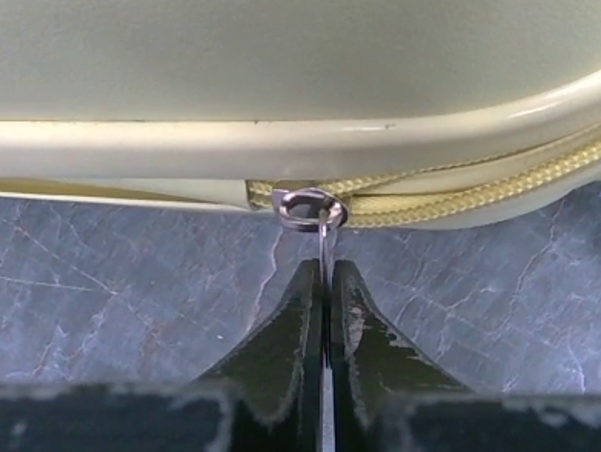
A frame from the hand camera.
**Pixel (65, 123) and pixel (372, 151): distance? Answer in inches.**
2.1 inches

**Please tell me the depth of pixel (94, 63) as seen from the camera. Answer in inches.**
3.6 inches

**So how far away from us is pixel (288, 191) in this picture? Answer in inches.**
4.5 inches

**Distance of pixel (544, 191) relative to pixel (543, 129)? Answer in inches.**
0.8 inches

